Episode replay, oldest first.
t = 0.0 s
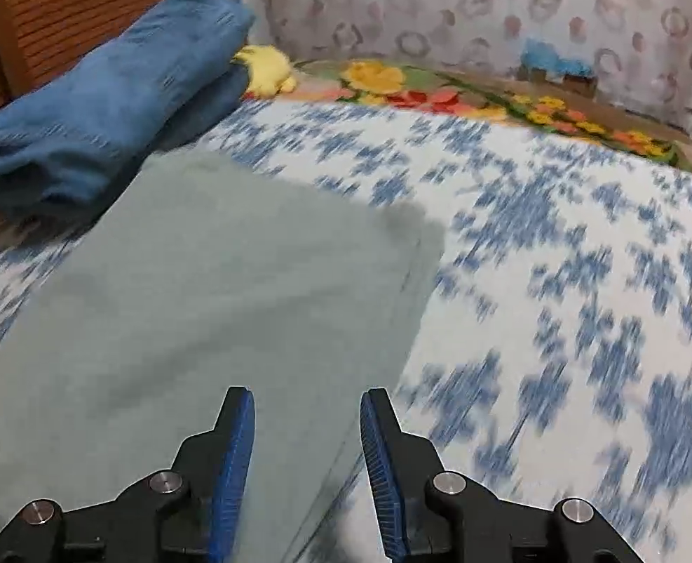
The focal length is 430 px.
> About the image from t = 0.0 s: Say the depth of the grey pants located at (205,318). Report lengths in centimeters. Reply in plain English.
The grey pants located at (205,318) is at a depth of 22.5 centimeters.
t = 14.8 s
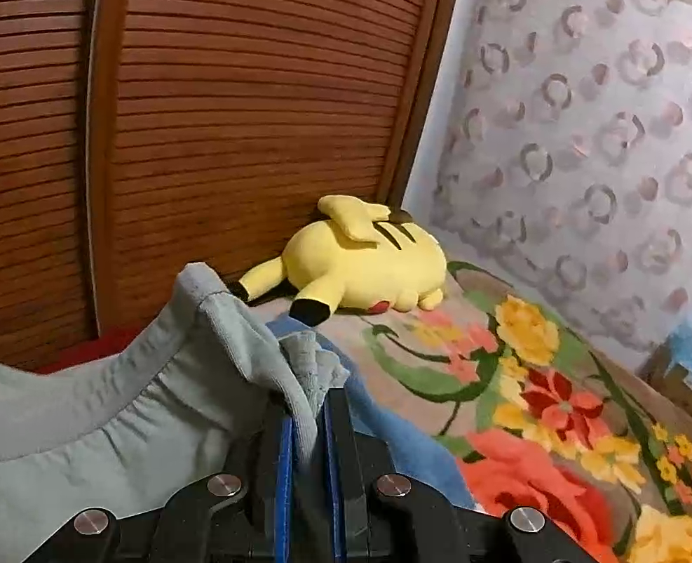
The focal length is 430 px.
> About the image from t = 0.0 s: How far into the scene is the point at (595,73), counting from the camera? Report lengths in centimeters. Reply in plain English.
The estimated depth of the point at (595,73) from the camera is 156.9 centimeters.
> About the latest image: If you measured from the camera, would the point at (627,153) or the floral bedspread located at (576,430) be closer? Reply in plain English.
For the point at (627,153) versus the floral bedspread located at (576,430), closer to the camera is the floral bedspread located at (576,430).
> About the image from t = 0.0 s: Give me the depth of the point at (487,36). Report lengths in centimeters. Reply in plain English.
Along the camera's viewing axis, the point at (487,36) is 167.9 centimeters out.
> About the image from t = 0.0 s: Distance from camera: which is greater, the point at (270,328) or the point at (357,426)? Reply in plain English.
Out of the point at (270,328) and the point at (357,426), the one further from the camera is the point at (270,328).
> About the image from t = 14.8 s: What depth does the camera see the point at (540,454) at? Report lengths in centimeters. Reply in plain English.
From the lens, the point at (540,454) is about 65.4 centimeters away.
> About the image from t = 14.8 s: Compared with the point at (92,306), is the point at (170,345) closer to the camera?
yes
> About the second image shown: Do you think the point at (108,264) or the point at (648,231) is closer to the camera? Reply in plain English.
Of the point at (108,264) and the point at (648,231), the one in front from the camera's view is the point at (108,264).
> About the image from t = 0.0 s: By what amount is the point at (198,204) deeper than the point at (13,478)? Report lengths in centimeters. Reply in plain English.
From the viewpoint, the point at (198,204) is farther than the point at (13,478) by approximately 14.4 centimeters.
